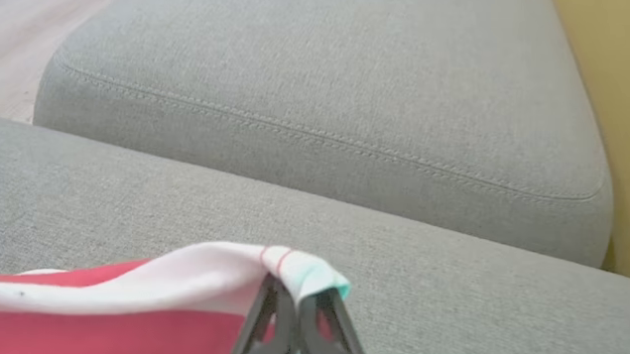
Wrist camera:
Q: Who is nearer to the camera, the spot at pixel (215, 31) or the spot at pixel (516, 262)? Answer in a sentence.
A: The spot at pixel (516, 262) is in front.
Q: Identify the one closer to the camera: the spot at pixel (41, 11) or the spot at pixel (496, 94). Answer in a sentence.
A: The nearer one is the spot at pixel (496, 94).
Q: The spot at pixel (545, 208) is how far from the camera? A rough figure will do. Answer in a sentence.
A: It's 41 centimetres away.
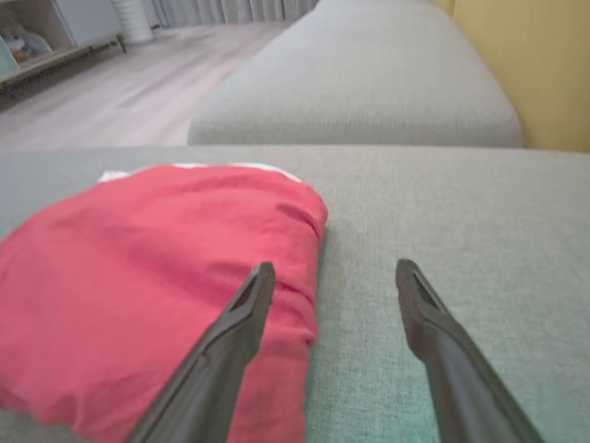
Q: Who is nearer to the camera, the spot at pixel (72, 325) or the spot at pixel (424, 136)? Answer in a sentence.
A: The spot at pixel (72, 325) is in front.
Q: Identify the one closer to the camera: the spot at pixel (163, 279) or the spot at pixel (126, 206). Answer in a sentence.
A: The nearer one is the spot at pixel (163, 279).
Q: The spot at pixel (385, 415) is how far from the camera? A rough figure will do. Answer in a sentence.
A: It's 12 centimetres away.
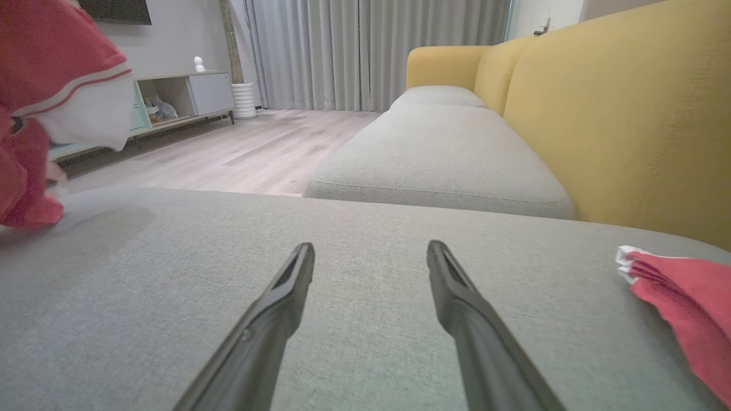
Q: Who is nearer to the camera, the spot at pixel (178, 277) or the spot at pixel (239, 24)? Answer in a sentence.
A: The spot at pixel (178, 277) is in front.
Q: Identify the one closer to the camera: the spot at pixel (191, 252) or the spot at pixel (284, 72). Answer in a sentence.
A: The nearer one is the spot at pixel (191, 252).
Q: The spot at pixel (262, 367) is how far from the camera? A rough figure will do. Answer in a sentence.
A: It's 6 centimetres away.
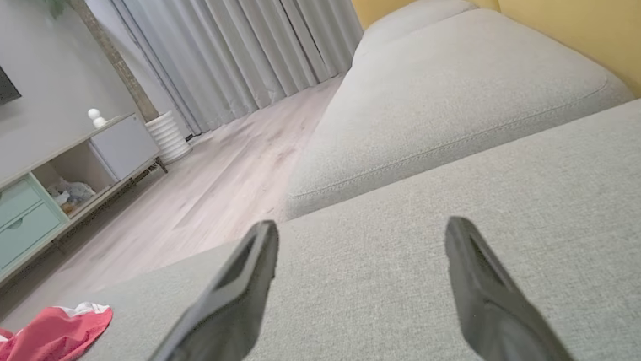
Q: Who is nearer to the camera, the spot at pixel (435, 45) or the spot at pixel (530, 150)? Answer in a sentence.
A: The spot at pixel (530, 150) is in front.
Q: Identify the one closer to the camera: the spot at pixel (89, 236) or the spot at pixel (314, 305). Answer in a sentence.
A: The nearer one is the spot at pixel (314, 305).
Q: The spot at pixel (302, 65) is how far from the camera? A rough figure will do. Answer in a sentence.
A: It's 383 centimetres away.
